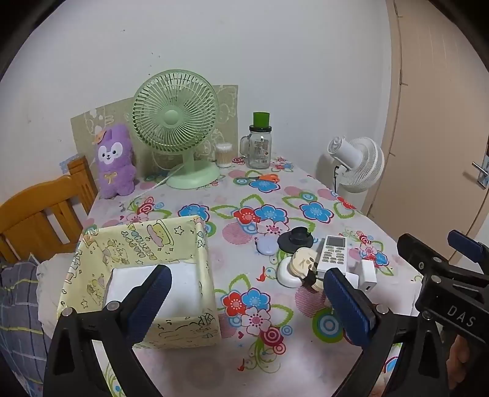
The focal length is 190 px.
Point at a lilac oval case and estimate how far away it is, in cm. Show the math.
Location: (265, 246)
Opposite edges: (256, 248), (277, 243)
Span in pixels = √((277 - 256)² + (248 - 243)²) = 22 px
Real span ≈ 3.9 cm
Distance = focal length × real span / span in pixels = 190 × 3.9 / 22 = 33.7 cm
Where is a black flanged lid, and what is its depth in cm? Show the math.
Location: (295, 238)
Opposite edges: (278, 246), (311, 234)
Span in pixels = √((311 - 278)² + (246 - 234)²) = 35 px
Real span ≈ 6.5 cm
Distance = focal length × real span / span in pixels = 190 × 6.5 / 35 = 35.3 cm
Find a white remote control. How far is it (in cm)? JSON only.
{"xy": [333, 253], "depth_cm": 27.2}
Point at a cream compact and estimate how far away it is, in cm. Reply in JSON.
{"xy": [303, 260], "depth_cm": 27.4}
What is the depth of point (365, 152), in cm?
70.3
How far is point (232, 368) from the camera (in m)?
0.171
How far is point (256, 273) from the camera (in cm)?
29.2
